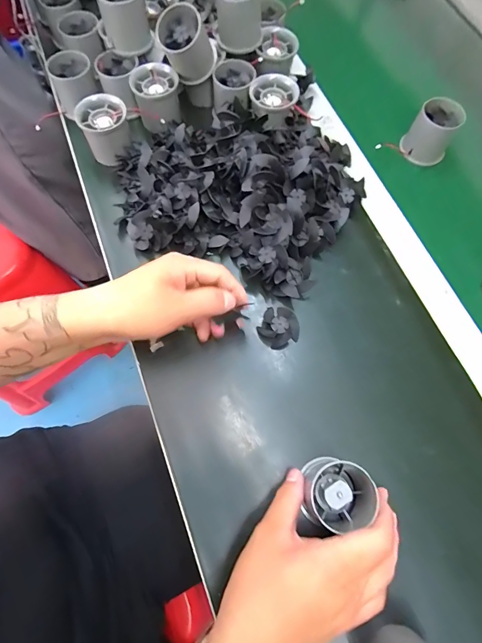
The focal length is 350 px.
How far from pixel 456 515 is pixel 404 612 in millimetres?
100

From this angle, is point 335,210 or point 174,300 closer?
point 174,300

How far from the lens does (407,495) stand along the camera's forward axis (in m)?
0.35

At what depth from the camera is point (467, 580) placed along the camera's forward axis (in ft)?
1.00

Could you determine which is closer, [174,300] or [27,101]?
[174,300]

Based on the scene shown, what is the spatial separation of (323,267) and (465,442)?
227 mm

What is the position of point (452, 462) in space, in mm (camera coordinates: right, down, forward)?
(211, 141, 347)

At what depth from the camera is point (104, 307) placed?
28.3 cm

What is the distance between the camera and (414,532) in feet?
1.12

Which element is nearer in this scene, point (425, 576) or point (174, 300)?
point (174, 300)

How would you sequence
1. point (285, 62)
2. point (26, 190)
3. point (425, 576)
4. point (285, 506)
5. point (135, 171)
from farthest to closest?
1. point (26, 190)
2. point (285, 62)
3. point (135, 171)
4. point (425, 576)
5. point (285, 506)

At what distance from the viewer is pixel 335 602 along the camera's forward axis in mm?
227

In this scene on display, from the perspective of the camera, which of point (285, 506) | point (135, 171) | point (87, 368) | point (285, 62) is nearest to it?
point (285, 506)

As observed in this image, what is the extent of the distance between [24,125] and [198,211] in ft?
1.08

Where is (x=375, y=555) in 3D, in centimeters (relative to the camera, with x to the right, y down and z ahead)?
(9.2, 16.0, 23.5)

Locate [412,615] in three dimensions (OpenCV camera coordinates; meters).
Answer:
(0.154, 0.263, 0.307)

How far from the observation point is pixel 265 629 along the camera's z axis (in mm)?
223

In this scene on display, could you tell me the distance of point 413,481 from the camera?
356 millimetres

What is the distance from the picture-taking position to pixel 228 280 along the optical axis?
12.60 inches

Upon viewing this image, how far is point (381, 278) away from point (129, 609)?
45.0cm

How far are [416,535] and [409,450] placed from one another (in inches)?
3.10

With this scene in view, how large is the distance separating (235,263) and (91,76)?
1.097 ft

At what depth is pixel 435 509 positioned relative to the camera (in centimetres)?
34.0
